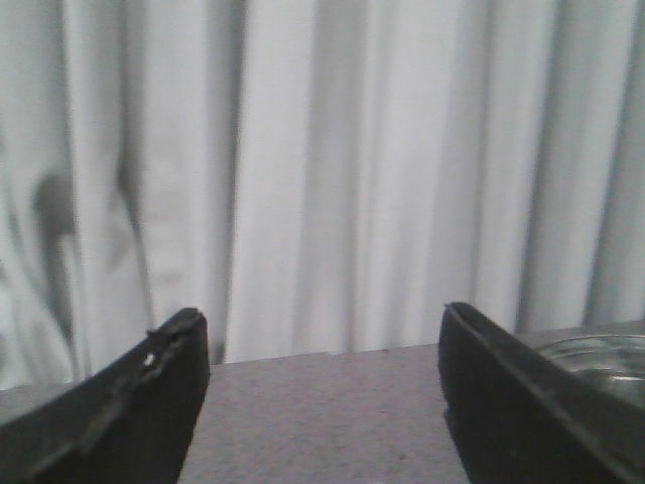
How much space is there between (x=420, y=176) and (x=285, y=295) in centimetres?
21.9

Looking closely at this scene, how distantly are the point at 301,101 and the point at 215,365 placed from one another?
334mm

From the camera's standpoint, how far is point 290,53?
20.98 inches

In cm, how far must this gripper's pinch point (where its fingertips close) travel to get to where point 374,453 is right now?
39.1

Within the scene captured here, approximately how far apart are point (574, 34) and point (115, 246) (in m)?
0.623

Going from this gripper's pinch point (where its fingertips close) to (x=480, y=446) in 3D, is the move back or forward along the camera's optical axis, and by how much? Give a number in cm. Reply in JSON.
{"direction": "back", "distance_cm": 2.3}

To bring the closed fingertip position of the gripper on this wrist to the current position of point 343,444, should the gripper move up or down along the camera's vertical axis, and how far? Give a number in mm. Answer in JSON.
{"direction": "down", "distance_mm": 177}

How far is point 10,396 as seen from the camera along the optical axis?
54.7 cm

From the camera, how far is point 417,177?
0.603 meters

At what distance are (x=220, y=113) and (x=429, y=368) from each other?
38.8 centimetres

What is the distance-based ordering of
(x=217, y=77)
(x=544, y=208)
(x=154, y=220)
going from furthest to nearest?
(x=544, y=208) → (x=154, y=220) → (x=217, y=77)

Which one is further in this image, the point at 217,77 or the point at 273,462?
the point at 217,77

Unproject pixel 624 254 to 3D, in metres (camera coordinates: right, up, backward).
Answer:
(0.444, -0.048, -0.739)

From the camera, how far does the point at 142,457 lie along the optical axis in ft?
0.252

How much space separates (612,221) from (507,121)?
9.73 inches

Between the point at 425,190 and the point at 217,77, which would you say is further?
the point at 425,190

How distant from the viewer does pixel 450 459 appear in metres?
0.453

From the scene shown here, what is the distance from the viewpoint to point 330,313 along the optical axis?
0.641 m

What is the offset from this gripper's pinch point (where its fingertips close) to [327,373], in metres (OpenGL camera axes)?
(0.005, -0.147, -0.476)

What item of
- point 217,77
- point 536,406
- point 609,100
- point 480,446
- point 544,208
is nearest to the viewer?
point 536,406

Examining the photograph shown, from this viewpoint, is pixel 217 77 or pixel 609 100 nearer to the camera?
pixel 217 77

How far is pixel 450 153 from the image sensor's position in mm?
596

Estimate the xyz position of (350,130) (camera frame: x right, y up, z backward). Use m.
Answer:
(0.033, 0.111, -0.601)

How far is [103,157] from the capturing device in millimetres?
525

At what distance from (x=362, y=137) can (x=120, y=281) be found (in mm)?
329

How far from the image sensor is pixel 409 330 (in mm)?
660

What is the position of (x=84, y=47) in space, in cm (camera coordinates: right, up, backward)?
(-23.4, 17.0, -49.1)
